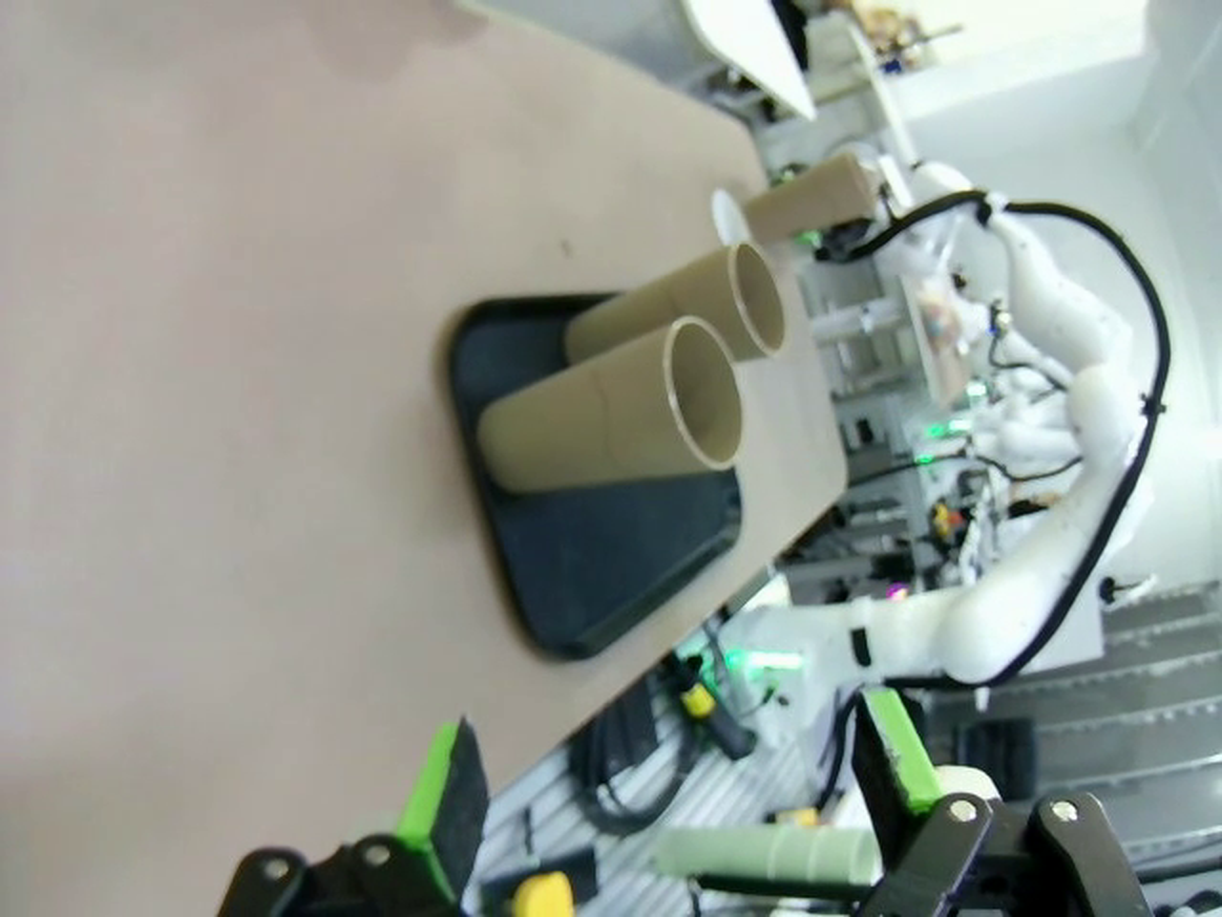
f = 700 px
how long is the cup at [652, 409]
approx. 16.6 centimeters

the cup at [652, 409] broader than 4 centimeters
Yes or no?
yes

